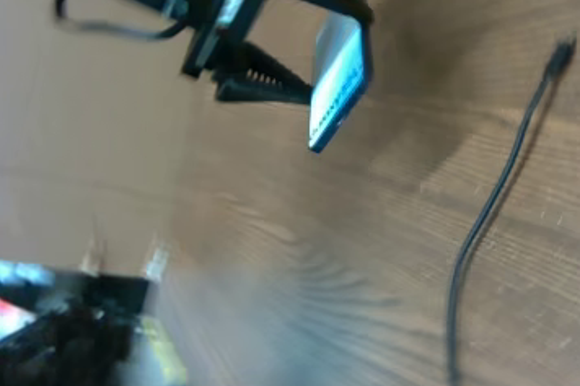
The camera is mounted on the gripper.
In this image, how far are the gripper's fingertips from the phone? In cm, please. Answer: 29.4
